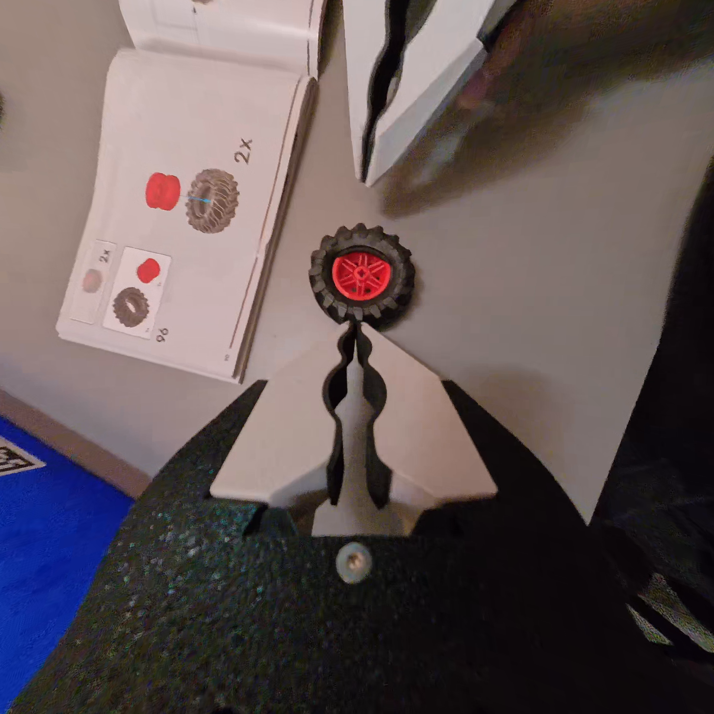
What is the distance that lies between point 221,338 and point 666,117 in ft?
0.941

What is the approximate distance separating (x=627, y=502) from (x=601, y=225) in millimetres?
162

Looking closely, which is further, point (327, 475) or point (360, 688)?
point (327, 475)

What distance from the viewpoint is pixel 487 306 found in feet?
0.569

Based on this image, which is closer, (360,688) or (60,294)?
(360,688)

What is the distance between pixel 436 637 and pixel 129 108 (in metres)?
0.292

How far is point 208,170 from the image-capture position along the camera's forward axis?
0.187 metres

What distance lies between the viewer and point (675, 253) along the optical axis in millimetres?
165

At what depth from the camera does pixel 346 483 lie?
17.4cm

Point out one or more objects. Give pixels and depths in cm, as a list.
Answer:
- grey table (502,289): 17.3 cm
- wheel (361,276): 16.5 cm
- open instruction booklet (185,116): 18.8 cm

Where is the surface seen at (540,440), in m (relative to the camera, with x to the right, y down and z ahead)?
(0.102, 0.046, 0.166)

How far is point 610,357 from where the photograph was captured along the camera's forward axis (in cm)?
16.5

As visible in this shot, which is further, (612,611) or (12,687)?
(12,687)

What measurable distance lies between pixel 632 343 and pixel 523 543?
16.7cm

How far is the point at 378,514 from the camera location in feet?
0.563

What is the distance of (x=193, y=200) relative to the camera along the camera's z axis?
0.188 m

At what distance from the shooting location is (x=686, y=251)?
0.532 ft

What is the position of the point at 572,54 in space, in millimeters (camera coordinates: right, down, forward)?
(127, -179, 177)
